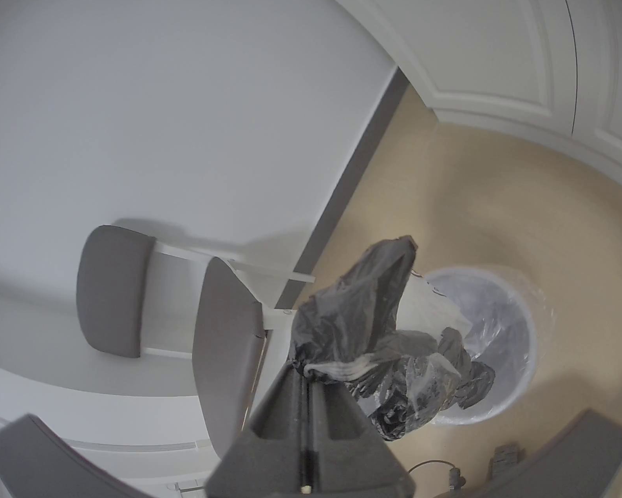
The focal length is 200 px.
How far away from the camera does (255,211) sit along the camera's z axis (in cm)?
61.7

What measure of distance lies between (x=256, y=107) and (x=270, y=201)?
11.02 inches

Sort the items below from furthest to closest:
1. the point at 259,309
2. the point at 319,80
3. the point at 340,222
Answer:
the point at 340,222
the point at 319,80
the point at 259,309

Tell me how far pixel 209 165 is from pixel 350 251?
0.533 m

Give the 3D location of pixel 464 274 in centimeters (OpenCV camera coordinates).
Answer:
(21.5, 3.4, 24.3)

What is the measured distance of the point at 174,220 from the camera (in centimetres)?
49.9

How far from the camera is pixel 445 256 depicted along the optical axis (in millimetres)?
474

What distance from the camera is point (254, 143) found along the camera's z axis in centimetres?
51.9

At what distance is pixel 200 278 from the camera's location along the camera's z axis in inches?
24.00

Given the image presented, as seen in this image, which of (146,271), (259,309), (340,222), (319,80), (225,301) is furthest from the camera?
(340,222)

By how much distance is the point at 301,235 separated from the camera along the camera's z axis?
74.4cm

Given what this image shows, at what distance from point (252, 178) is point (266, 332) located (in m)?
0.442

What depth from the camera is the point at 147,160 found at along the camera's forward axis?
0.394m

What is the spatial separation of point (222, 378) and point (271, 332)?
0.147 meters

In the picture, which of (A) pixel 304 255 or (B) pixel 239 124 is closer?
(B) pixel 239 124

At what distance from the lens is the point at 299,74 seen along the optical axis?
1.556 feet

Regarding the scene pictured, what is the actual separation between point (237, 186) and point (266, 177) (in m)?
0.088

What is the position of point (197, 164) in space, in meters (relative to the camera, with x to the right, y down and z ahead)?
(-0.296, -0.224, 0.469)

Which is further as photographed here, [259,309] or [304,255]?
[304,255]

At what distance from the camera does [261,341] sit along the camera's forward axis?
0.260m

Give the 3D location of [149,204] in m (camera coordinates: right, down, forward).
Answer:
(-0.429, -0.123, 0.444)

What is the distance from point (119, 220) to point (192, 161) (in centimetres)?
26.1
